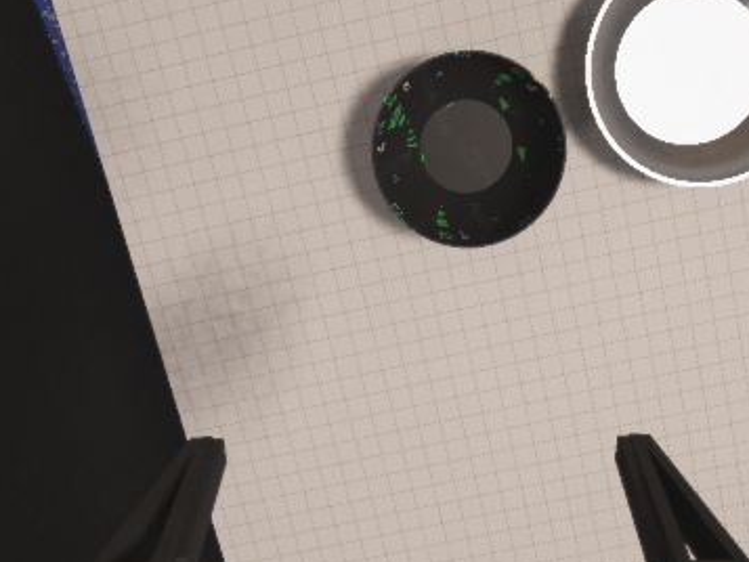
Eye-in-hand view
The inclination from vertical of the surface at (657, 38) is 90°.
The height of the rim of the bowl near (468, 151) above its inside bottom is 4.2 cm.
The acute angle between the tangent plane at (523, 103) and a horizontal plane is 59°.
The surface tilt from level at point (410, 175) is 53°.
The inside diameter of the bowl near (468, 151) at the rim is 8.2 cm.
